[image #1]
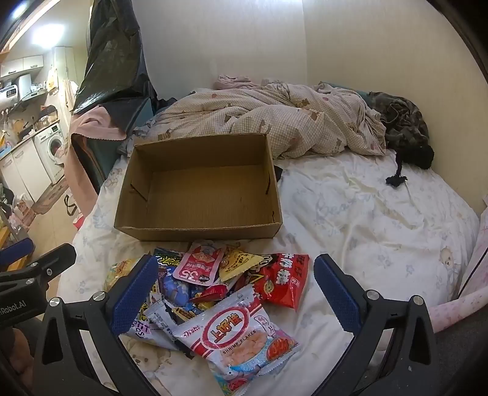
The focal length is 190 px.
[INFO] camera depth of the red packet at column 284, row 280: 23.8 centimeters.
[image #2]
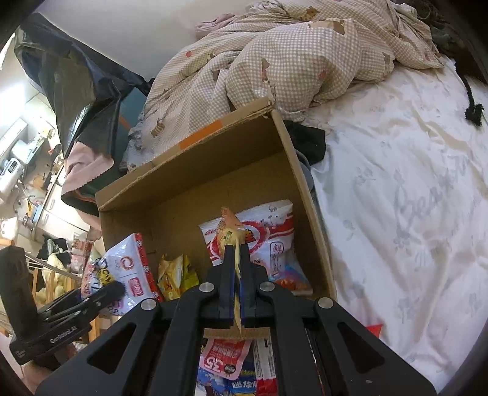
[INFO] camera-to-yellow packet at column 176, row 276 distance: 22.8 centimeters.
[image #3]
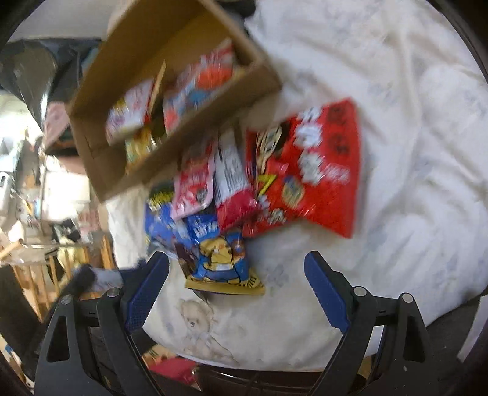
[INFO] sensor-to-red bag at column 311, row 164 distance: 11.7 centimeters.
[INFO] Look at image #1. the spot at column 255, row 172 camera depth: 42.6 centimeters.
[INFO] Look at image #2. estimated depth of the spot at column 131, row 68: 106.6 centimeters.
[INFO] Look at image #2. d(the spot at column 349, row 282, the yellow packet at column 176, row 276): 21.6 centimeters.
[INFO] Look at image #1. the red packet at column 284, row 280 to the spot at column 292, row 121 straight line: 45.1 centimeters.
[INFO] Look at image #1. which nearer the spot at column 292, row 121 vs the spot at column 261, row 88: The spot at column 292, row 121.
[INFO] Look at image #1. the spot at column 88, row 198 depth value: 60.5 centimeters.
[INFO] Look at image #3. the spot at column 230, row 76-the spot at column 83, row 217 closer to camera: The spot at column 230, row 76.
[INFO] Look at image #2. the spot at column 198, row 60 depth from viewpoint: 42.1 centimeters.
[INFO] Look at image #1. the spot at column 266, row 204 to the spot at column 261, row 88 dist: 67.2 centimeters.
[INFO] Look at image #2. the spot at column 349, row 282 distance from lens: 17.0 centimeters.
